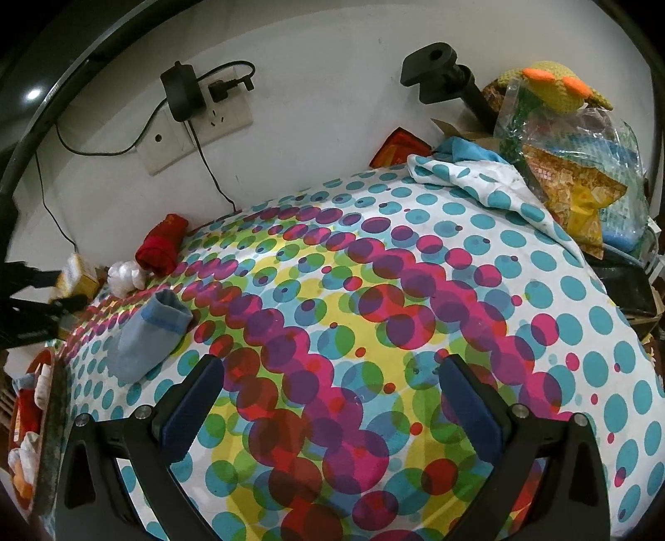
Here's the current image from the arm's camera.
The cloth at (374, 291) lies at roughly 7.1 inches from the camera.
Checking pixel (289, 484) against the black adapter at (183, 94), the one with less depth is pixel (289, 484).
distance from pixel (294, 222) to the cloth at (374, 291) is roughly 5.7 inches
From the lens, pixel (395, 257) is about 7.8 inches away.
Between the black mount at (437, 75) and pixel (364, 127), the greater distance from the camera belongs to pixel (364, 127).
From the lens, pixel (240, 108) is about 9.8 inches away.
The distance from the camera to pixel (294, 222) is 11.0 inches.
